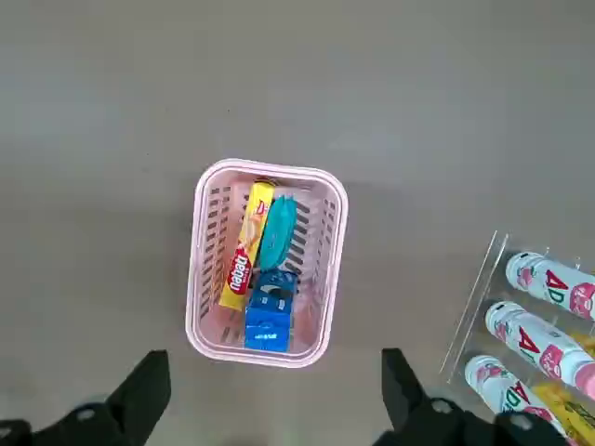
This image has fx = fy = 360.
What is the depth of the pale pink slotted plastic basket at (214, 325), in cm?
49.5
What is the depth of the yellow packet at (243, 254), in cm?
55.0
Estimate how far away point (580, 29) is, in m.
0.579
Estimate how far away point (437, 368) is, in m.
0.664
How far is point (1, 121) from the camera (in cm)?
59.7
